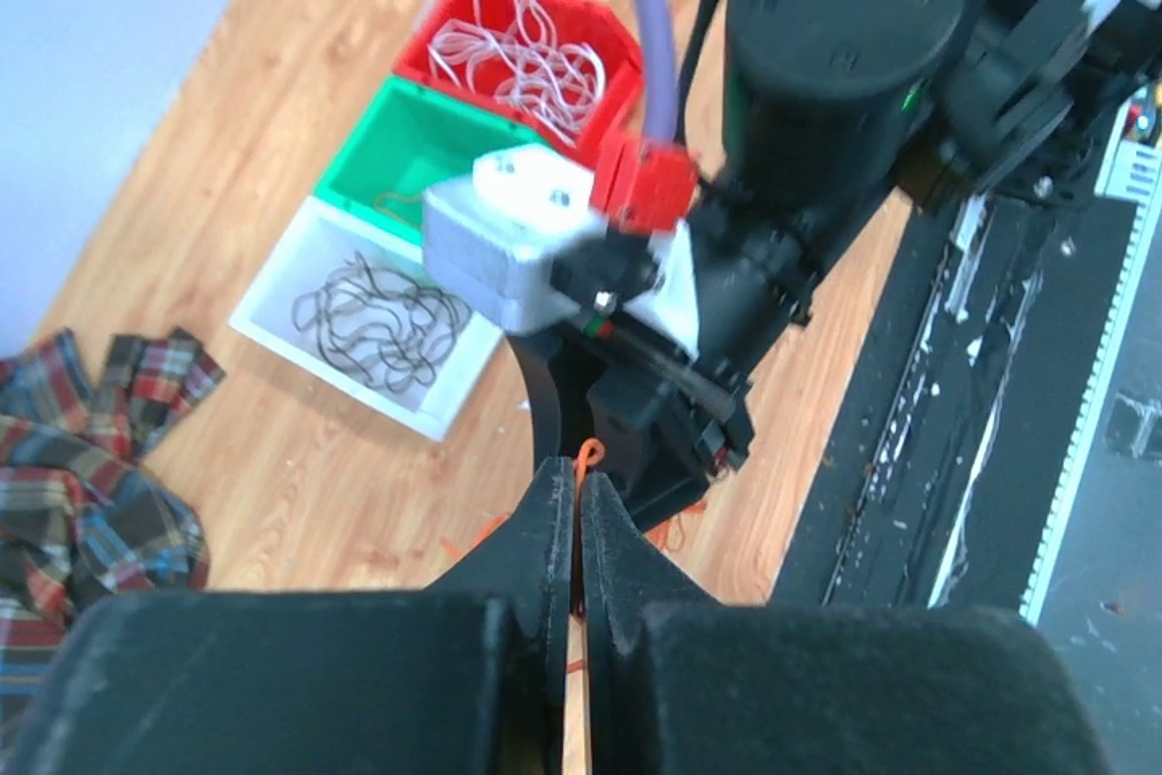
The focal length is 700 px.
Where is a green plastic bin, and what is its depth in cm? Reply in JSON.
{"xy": [418, 141], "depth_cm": 61.3}
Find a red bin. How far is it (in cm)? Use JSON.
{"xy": [599, 33], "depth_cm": 56.9}
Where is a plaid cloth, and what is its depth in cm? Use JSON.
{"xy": [57, 532], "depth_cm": 56.5}
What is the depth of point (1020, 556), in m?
0.48
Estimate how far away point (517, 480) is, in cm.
55.0
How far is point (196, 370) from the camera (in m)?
0.61
